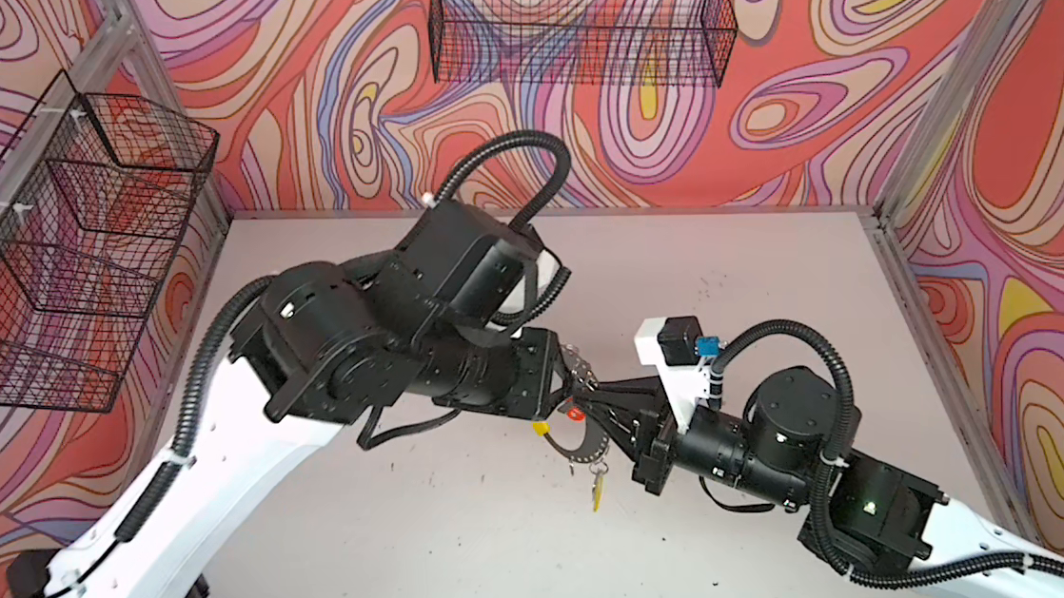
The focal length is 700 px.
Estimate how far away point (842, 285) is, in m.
1.143
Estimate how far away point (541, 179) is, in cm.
123.8
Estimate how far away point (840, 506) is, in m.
0.530
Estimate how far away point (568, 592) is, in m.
0.833
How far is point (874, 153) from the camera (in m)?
1.210
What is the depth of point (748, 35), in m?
1.049
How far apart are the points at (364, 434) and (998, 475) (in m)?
0.943
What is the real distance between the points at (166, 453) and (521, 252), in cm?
22.2
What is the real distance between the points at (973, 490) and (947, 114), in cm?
57.7
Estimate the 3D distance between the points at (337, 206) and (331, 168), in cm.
8.8
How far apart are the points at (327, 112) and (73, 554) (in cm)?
85.0
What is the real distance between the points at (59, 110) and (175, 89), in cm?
28.1
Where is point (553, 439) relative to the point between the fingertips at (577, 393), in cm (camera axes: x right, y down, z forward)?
-2.0, 5.4, 5.0
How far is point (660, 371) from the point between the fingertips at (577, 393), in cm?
10.9
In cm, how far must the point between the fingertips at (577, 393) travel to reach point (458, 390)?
19.5
